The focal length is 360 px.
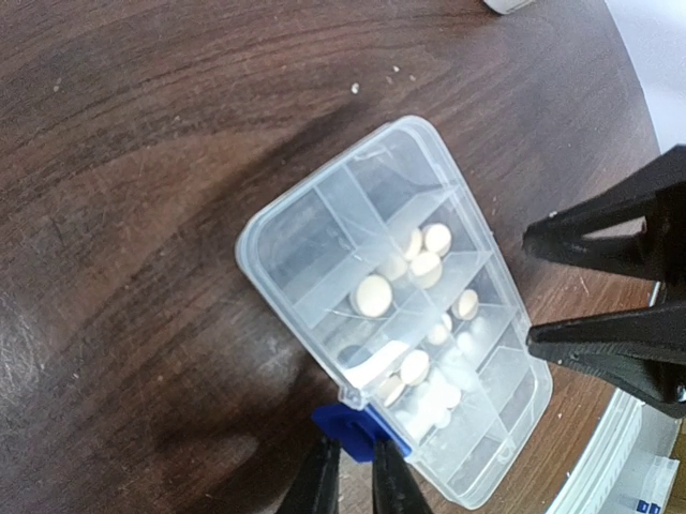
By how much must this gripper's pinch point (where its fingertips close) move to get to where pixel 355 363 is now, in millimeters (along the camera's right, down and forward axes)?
(0, -28, 0)

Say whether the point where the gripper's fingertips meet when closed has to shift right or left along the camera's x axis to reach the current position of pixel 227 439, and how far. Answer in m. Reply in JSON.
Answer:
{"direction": "left", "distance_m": 0.036}

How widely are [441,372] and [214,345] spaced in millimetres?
69

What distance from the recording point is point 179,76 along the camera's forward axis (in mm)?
81

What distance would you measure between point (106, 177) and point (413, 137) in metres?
0.08

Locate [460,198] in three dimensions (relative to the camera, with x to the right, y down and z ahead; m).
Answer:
(0.033, -0.021, 0.107)

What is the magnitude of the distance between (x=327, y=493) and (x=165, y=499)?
0.05 metres

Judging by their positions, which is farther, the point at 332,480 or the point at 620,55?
the point at 620,55

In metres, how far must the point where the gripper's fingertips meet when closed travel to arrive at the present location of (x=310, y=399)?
0.02

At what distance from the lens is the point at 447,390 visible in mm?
111

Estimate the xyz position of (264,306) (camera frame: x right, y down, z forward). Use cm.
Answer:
(-2.4, 1.0, 9.5)

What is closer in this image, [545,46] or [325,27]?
[325,27]

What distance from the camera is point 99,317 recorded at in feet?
0.24

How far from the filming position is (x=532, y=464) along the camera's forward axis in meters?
0.17

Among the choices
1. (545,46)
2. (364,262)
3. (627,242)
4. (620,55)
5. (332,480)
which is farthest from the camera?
(620,55)

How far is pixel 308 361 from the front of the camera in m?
0.10

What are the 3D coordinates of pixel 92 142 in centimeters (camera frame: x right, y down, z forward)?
(-6.5, -3.1, 7.1)

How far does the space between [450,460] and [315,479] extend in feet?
0.20

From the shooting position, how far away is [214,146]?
0.09 meters

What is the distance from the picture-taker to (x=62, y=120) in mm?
66

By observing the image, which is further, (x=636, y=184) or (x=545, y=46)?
(x=545, y=46)

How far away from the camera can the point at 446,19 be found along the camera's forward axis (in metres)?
0.13

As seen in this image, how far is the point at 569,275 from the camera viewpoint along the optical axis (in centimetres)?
17.9

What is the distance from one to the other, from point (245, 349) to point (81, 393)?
0.05 meters

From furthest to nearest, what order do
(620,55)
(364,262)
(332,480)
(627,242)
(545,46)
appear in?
(620,55), (545,46), (627,242), (364,262), (332,480)

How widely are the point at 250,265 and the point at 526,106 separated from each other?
161 millimetres

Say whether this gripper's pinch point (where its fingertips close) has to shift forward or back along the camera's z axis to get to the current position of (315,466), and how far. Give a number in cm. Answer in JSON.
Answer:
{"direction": "back", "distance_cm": 1.8}
